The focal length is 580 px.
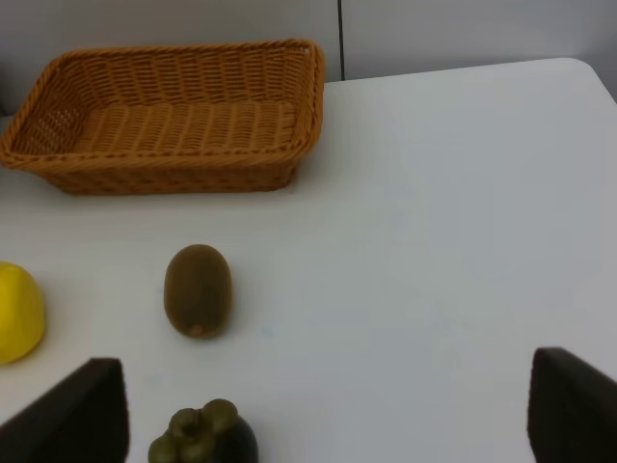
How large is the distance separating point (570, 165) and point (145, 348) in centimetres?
40.7

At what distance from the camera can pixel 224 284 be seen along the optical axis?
42.9 centimetres

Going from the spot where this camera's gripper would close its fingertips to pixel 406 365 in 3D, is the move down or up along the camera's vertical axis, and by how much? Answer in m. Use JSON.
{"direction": "down", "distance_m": 0.060}

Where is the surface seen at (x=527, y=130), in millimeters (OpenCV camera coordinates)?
(220, -104, 581)

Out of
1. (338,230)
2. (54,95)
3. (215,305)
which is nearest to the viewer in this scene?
(215,305)

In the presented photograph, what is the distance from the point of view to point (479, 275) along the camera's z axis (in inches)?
18.07

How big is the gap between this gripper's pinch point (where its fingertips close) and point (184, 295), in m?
0.31

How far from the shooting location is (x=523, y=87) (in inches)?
24.96

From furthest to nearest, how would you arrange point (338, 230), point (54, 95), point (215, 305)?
point (54, 95), point (338, 230), point (215, 305)

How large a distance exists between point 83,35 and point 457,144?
419 millimetres

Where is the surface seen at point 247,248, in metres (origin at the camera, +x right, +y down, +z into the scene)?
(-0.051, 0.011, 0.498)

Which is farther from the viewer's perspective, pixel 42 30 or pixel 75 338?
pixel 42 30

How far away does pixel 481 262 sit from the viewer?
0.47m

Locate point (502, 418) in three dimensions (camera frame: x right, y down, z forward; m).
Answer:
(0.127, 0.119, 0.381)

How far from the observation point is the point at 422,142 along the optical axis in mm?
583

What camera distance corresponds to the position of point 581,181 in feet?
1.72

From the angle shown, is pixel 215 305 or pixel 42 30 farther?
pixel 42 30

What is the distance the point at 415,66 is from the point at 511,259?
309 millimetres

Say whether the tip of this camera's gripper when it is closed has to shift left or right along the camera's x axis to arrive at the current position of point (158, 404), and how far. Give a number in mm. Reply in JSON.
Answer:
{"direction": "left", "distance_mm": 107}

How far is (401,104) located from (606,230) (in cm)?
24.8

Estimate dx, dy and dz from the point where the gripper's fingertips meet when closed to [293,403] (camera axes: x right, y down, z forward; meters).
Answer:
(-0.013, 0.084, 0.276)

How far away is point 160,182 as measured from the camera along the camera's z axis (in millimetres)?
531

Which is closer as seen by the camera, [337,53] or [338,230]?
[338,230]

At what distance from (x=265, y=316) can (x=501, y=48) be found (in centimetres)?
43.2

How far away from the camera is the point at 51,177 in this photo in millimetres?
523

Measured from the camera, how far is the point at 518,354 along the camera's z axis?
411 millimetres

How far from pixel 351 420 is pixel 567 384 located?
0.29 meters
